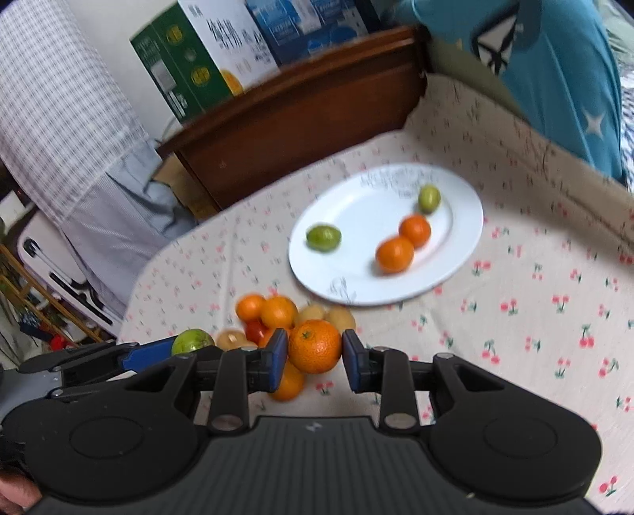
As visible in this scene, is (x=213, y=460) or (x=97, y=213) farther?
(x=97, y=213)

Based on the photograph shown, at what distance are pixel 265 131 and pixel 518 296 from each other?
1.405ft

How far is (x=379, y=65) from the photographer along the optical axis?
363 mm

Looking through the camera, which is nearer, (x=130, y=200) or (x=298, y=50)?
(x=298, y=50)

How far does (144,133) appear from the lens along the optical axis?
674 mm

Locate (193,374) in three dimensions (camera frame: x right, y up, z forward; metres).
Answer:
(-0.038, -0.034, 0.083)

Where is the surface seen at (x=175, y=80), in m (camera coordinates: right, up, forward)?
(-0.219, 0.296, 0.365)

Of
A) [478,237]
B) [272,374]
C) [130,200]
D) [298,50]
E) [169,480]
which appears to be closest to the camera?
[169,480]

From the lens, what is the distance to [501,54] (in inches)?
6.72

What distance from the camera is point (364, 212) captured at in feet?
1.070

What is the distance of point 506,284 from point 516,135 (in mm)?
149

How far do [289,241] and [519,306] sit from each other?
260 millimetres

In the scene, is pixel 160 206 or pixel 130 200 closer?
pixel 130 200

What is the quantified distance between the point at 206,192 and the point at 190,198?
0.579 ft

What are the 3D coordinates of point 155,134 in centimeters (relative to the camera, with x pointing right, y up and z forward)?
(-51.6, 43.3, 80.0)

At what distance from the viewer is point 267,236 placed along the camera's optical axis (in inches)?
15.06

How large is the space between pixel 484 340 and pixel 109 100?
2.870 feet

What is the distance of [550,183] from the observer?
19.3cm

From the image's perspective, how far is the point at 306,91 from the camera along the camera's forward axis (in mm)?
397

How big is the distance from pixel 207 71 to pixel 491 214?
0.431 m

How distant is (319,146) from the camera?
465 mm

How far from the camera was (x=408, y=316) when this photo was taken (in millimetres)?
220

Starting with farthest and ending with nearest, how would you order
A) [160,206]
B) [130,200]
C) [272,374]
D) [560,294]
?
1. [160,206]
2. [130,200]
3. [560,294]
4. [272,374]
